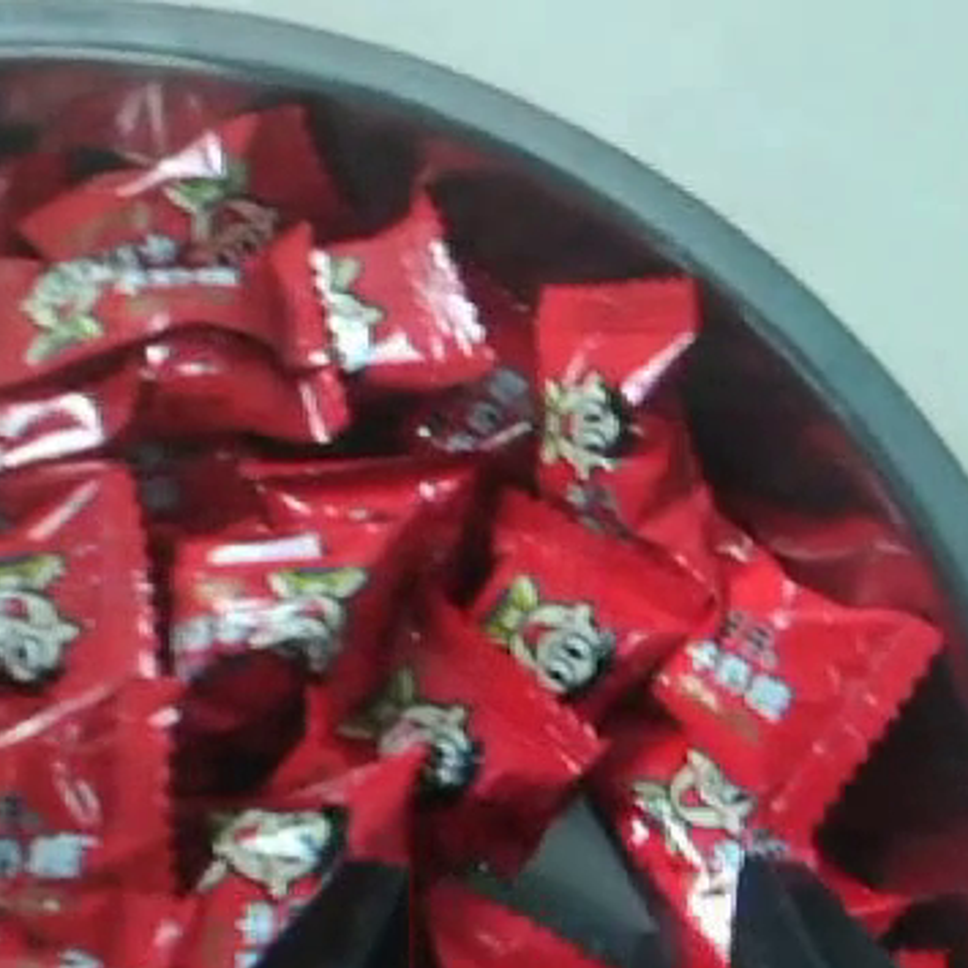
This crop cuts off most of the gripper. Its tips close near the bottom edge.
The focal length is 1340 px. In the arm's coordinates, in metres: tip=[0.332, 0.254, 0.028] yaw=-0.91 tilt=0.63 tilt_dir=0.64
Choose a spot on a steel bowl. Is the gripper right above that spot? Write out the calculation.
Steel bowl: at (942, 505)
Spot straight below the gripper: (562, 954)
Offset right in the picture ~ 0.040 m
Offset up in the picture ~ 0.048 m
Picture right, in the arm's axes = (cos(yaw), sin(yaw)) = (cos(-0.91), sin(-0.91)) = (0.614, -0.790)
Picture up, in the arm's axes = (-sin(yaw), cos(yaw)) = (0.790, 0.614)
Move = offset right * picture right + offset up * picture up = 0.040 * (0.614, -0.790) + 0.048 * (0.790, 0.614) = (0.062, -0.002) m
Goal = tip + move = (0.332, 0.254) + (0.062, -0.002) = (0.394, 0.252) m
Distance to move = sqrt(0.062**2 + (-0.002)**2) = 0.062 m
Lined up (within 0.02 m)? 0.062 >= 0.02, so no
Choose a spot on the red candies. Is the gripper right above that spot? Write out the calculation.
Red candies: at (36, 614)
Spot straight below the gripper: (562, 954)
Offset right in the picture ~ -0.058 m
Offset up in the picture ~ 0.033 m
Picture right, in the arm's axes = (cos(yaw), sin(yaw)) = (cos(-0.91), sin(-0.91)) = (0.614, -0.790)
Picture up, in the arm's axes = (-sin(yaw), cos(yaw)) = (0.790, 0.614)
Move = offset right * picture right + offset up * picture up = -0.058 * (0.614, -0.790) + 0.033 * (0.790, 0.614) = (-0.010, 0.066) m
Goal = tip + move = (0.332, 0.254) + (-0.010, 0.066) = (0.322, 0.320) m
Distance to move = sqrt((-0.010)**2 + 0.066**2) = 0.067 m
Lined up (within 0.02 m)? 0.067 >= 0.02, so no
